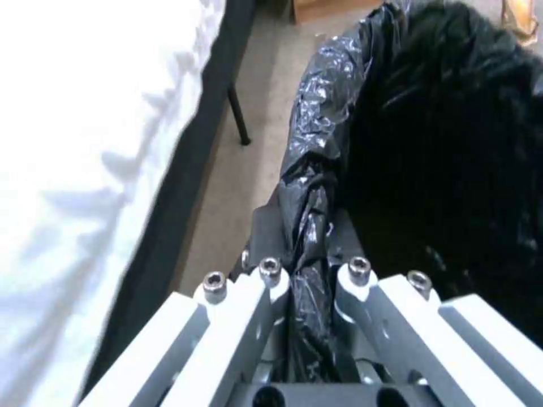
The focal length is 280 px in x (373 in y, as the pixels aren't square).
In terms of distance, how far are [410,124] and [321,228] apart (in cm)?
11.4

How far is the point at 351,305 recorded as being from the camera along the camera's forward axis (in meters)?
0.086

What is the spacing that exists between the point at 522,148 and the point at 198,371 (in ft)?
0.685

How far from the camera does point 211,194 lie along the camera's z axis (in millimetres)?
774

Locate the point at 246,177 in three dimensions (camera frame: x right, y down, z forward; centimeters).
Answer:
(-7.2, -5.9, 78.2)

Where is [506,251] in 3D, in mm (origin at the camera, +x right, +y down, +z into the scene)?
(166, 25, 195)

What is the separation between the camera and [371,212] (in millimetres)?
212

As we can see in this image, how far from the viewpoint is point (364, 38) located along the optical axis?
140mm

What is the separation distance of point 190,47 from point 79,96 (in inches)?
6.88

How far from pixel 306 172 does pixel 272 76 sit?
3.308 feet

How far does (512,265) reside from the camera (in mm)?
195

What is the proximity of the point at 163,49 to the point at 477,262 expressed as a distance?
317 mm

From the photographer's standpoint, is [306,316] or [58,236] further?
[58,236]

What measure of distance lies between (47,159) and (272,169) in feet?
2.032

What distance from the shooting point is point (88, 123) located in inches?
8.00

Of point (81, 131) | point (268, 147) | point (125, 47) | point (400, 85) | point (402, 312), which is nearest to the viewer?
point (402, 312)

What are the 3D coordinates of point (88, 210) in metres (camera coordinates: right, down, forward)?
(-0.136, 0.003, 0.203)

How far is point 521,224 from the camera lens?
0.185m

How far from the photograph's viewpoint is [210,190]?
0.783 metres

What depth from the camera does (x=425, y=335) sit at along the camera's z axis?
0.210 feet

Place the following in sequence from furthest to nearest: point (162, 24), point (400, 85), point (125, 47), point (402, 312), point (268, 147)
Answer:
point (268, 147)
point (162, 24)
point (125, 47)
point (400, 85)
point (402, 312)

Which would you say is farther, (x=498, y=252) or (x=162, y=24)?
(x=162, y=24)

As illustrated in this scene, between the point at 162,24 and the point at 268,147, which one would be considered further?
the point at 268,147
